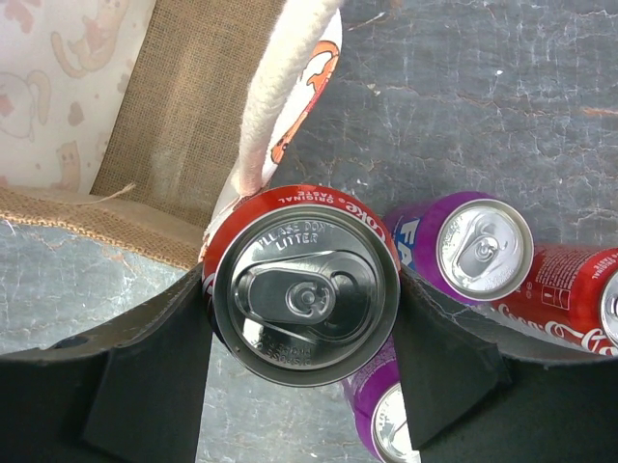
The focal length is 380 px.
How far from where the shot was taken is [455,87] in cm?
31.2

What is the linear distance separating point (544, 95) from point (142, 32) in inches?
13.02

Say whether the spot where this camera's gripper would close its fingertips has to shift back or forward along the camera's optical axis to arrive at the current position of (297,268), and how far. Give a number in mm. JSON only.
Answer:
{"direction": "back", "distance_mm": 36}

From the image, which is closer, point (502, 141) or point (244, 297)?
point (244, 297)

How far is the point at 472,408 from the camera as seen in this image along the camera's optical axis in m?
0.074

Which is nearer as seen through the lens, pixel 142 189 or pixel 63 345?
pixel 63 345

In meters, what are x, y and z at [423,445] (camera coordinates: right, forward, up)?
(0.032, 0.104, -0.059)

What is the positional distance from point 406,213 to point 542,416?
20.1 cm

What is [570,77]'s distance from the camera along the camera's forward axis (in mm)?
319

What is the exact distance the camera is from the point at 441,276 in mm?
197

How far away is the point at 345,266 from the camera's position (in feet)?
0.374

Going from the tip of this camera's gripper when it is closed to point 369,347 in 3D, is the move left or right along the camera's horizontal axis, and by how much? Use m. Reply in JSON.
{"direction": "right", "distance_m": 0.021}

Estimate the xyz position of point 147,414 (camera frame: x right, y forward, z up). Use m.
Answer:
(-0.033, 0.076, -0.037)

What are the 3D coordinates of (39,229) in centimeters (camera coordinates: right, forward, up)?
(-21.0, 29.0, 0.3)

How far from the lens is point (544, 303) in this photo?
23.6cm

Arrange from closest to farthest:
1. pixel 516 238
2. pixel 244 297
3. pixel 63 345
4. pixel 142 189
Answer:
pixel 63 345 < pixel 244 297 < pixel 516 238 < pixel 142 189

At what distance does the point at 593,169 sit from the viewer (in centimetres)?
32.1

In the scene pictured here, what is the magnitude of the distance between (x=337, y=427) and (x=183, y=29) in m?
0.342

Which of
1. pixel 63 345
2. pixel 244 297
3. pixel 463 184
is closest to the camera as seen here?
pixel 63 345

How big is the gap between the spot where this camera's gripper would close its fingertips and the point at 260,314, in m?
0.039

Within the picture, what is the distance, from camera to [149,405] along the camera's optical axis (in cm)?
7.7

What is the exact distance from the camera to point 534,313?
0.818 ft

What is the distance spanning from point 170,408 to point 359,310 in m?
0.058

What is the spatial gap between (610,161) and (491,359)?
0.353 metres

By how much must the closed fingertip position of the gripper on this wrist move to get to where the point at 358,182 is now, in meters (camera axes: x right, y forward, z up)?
(0.042, 0.157, 0.057)

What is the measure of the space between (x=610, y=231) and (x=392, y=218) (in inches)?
8.13

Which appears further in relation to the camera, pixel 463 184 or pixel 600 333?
pixel 463 184
